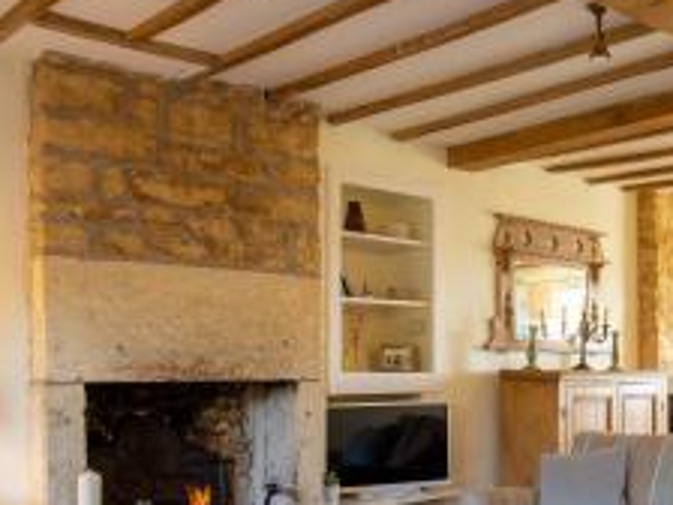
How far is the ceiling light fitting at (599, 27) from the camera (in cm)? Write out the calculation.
Opposite edges: (596, 1), (600, 60)
Real span ≈ 20.9 cm
Span in the image = √((600 − 596)² + (60 − 1)²) = 59 px
Focal length ≈ 880 px
Distance from the camera = focal length × real span ÷ span in the image = 880 × 20.9 ÷ 59 = 311.7 cm
